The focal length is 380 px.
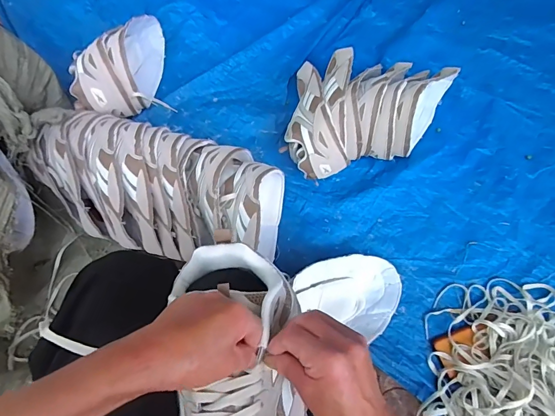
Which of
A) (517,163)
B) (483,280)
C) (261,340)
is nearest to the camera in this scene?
(261,340)

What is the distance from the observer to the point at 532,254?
0.720 metres

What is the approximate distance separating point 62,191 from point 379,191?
0.601 metres

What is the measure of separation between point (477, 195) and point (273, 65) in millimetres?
532

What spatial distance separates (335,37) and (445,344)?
2.339ft

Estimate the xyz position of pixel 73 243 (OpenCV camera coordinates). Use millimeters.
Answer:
(-391, 68, 725)

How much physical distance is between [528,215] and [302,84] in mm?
523

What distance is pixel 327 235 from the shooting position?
0.741 meters

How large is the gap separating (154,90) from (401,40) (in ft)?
1.942

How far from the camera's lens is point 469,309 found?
685 millimetres

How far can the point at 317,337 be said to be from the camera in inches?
11.22

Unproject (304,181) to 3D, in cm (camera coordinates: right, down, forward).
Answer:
(5.6, -5.5, 78.8)

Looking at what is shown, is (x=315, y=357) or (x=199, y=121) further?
(x=199, y=121)

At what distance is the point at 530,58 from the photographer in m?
0.868

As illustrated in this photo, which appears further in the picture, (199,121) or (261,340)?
(199,121)

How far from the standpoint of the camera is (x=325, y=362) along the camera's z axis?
0.872ft

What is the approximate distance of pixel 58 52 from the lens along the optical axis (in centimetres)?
87.8

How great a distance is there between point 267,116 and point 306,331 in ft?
2.072

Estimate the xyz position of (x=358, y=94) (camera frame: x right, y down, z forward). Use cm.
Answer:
(14.6, -20.4, 68.0)

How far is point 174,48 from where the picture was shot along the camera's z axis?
89.3 cm

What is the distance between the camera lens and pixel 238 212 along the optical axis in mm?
640

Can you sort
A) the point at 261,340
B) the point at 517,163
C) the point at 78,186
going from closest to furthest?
the point at 261,340
the point at 78,186
the point at 517,163
